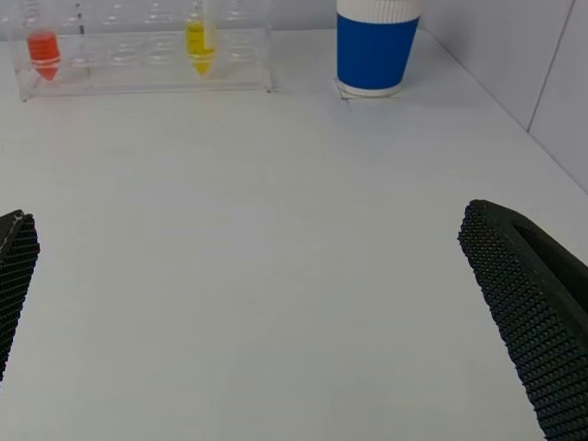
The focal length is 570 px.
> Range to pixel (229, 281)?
Roughly 32 cm
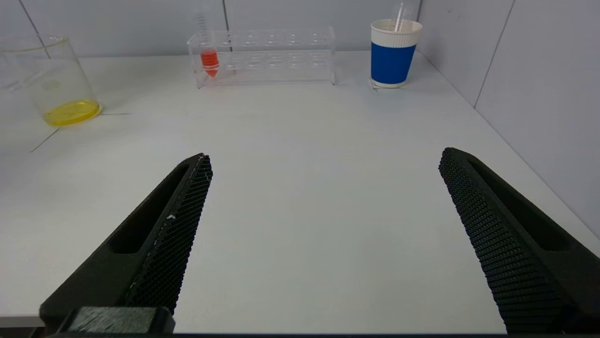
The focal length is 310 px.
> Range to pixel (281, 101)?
Roughly 48 cm
